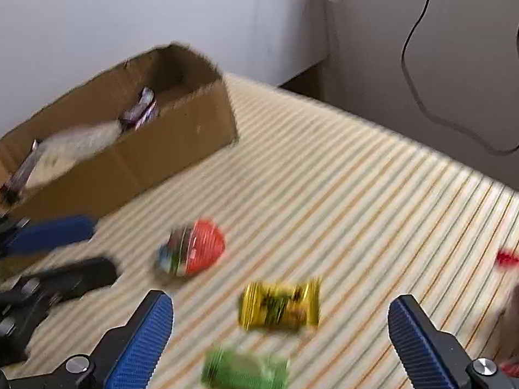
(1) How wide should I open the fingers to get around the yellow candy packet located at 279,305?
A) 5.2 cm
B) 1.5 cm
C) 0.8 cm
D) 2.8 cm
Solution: D
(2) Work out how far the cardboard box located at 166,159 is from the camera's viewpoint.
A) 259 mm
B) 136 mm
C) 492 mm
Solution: A
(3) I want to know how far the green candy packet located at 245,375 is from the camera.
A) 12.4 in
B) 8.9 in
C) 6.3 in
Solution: C
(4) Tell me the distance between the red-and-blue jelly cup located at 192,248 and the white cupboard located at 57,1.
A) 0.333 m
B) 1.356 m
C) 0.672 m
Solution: A
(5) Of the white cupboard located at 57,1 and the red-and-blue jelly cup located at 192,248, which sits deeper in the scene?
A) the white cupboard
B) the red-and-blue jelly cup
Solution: A
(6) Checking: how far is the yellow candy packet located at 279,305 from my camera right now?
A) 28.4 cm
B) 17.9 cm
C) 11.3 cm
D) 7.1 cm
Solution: B
